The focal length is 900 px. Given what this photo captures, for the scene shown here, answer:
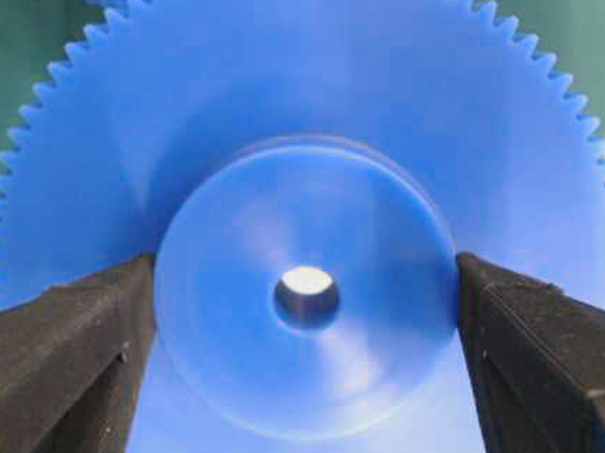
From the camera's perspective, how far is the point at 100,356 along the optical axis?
12.5 centimetres

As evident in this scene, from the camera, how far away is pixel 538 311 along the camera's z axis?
12.7 centimetres

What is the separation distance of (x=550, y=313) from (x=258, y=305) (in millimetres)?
52

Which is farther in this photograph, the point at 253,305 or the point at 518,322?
the point at 253,305

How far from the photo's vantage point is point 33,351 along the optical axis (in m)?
0.109

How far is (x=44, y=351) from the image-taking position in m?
0.109

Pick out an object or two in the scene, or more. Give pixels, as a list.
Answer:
- small gear (315, 96)

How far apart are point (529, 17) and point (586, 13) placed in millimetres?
16

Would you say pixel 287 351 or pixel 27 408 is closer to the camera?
pixel 27 408

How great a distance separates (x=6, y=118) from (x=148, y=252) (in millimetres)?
144

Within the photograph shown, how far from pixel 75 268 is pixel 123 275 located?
0.082 ft

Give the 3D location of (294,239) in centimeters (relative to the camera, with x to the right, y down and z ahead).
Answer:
(-0.1, 0.2, 15.2)

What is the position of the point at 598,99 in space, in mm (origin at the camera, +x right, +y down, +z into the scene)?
(88, -38, 263)

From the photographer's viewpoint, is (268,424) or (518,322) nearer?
(518,322)

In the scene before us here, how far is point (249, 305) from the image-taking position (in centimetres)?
15.5

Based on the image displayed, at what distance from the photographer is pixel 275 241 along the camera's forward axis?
0.153 meters

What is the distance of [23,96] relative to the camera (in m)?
0.284

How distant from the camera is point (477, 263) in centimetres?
15.4
